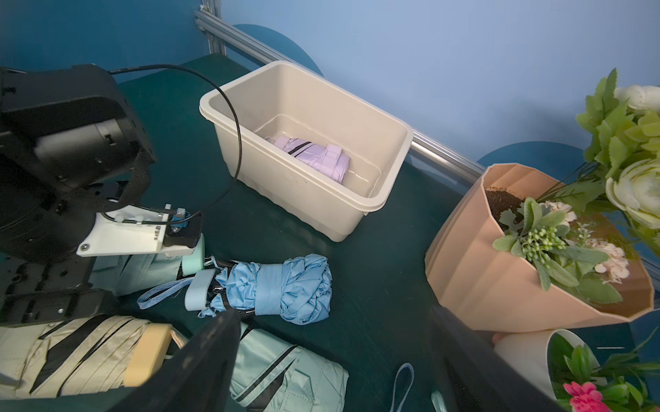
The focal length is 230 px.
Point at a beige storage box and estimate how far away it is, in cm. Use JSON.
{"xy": [303, 199], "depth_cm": 35.6}
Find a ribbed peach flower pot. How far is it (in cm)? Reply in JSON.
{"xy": [500, 271], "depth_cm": 26.6}
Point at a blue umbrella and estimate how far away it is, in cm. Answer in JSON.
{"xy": [283, 289], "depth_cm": 29.3}
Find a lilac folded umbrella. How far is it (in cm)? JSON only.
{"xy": [313, 154], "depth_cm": 46.4}
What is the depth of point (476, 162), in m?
0.490
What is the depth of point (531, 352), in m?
0.295
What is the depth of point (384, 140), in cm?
44.0
